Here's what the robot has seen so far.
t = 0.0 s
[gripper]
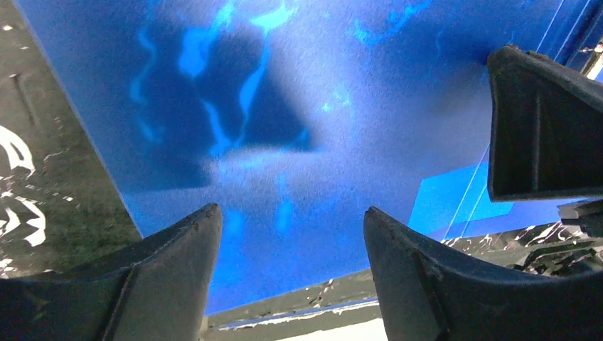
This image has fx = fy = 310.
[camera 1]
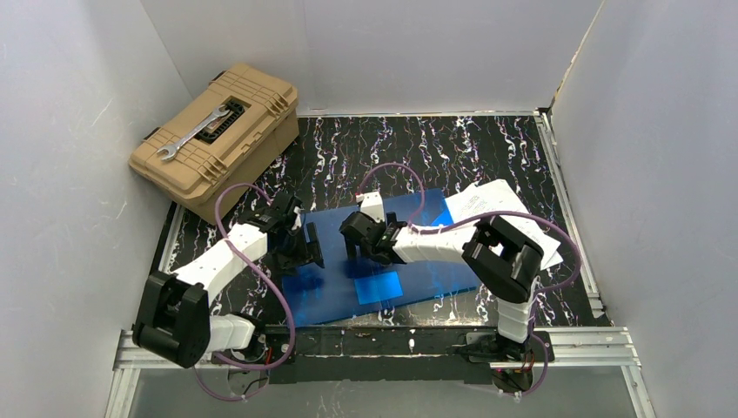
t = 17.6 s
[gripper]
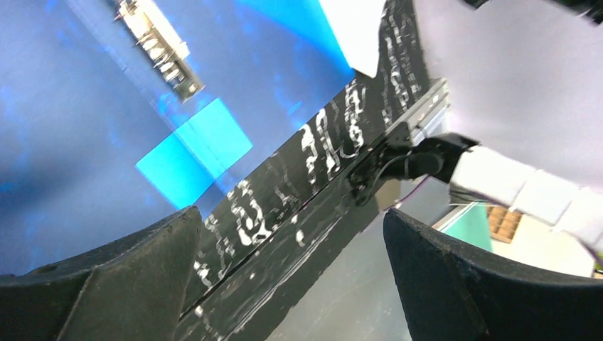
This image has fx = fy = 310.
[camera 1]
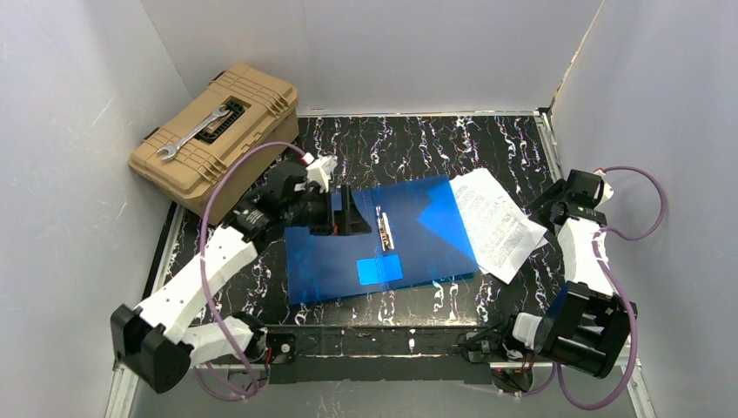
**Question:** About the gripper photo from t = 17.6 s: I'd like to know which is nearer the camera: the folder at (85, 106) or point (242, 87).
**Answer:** the folder at (85, 106)

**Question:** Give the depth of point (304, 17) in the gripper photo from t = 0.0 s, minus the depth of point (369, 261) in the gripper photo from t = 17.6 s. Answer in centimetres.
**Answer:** -45.2 cm

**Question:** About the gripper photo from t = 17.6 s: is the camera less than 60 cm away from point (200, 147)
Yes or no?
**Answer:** yes

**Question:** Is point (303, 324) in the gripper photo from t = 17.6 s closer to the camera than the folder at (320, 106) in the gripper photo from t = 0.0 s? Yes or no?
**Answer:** no

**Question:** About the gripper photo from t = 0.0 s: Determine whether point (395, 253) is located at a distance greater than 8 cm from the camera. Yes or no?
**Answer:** yes

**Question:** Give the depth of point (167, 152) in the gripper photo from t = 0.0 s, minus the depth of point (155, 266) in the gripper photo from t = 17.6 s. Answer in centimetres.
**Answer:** 5.1 cm

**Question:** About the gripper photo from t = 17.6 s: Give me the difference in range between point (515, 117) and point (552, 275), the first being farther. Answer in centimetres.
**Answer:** 57.5 cm

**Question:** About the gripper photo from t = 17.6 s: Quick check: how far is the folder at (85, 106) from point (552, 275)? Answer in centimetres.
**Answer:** 32.0 cm

